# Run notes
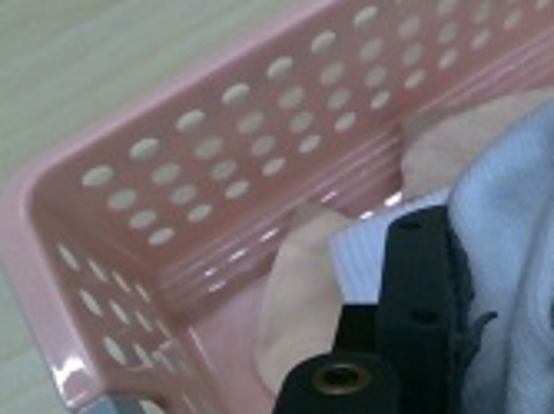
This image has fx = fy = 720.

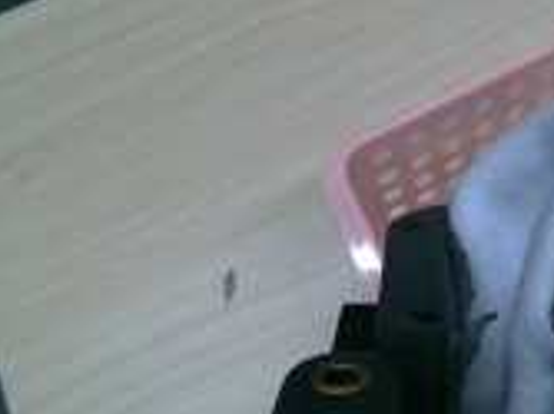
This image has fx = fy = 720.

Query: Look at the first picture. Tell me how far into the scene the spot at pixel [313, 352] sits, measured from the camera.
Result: The spot at pixel [313, 352] sits about 24.9 centimeters away.
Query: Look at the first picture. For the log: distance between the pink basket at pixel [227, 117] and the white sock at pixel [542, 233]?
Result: 14.7 centimeters or so.
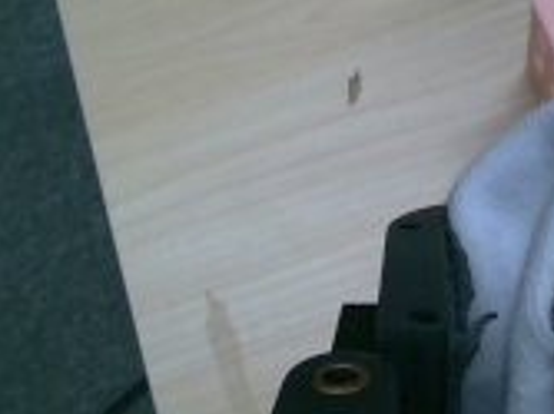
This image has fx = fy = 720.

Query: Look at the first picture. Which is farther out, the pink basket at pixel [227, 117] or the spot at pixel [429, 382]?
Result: The more distant is the pink basket at pixel [227, 117].
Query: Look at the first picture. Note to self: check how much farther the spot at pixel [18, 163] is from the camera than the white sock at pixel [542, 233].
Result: by 22.1 centimeters
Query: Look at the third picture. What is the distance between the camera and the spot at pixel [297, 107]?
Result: Maybe 31.0 centimeters.
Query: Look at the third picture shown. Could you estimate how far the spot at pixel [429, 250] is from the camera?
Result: 10.0 centimeters.
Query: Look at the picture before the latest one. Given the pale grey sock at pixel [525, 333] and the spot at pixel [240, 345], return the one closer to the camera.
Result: The pale grey sock at pixel [525, 333] is closest.
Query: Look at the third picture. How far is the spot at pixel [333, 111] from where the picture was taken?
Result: It's roughly 30.6 centimeters from the lens.
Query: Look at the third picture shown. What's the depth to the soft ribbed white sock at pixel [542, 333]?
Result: It's 8.3 centimeters away.
